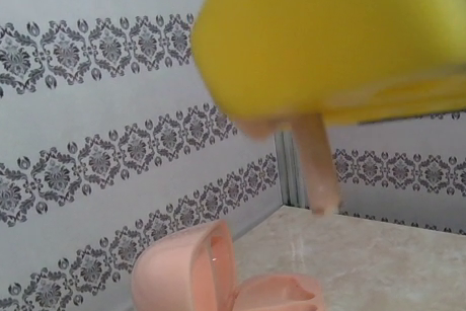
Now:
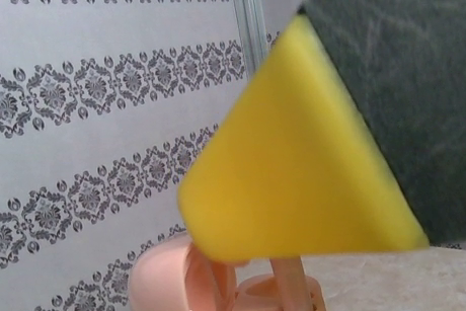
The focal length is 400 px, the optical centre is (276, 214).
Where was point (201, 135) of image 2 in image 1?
[214, 106]
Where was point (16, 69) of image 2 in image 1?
[30, 23]
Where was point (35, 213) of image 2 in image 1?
[45, 173]
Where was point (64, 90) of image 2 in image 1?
[78, 49]
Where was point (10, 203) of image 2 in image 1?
[20, 161]
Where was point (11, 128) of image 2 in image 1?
[23, 84]
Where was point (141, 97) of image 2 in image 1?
[155, 63]
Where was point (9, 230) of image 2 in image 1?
[18, 188]
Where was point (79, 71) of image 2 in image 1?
[94, 30]
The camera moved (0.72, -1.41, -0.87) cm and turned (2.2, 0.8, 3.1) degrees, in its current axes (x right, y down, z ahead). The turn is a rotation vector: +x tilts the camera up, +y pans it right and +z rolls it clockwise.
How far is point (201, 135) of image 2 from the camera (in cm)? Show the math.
Match in image 1: (214, 106)
Lens distortion: small
Corrected for the turn = (214, 106) rotated by (-2.2, -0.8, -3.1) degrees = (204, 126)
Parallax in y = 126 − 135 = -9 px, too small to triangulate
Depth ≈ 68.7 cm
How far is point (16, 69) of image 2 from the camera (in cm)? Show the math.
Match in image 1: (30, 23)
Lens distortion: small
Corrected for the turn = (30, 23) rotated by (-2.2, -0.8, -3.1) degrees = (17, 53)
Parallax in y = 53 − 69 = -16 px
Pixels from centre = 53 − 214 = -161 px
Depth = (focal length × move down − pixels from centre × move ahead) ÷ parallax = (400 × (-1.41) − (-161) × (-0.87)) ÷ (-16) = (-564 − 140.07) ÷ (-16) = -704.07 ÷ (-16) = 44.0 cm
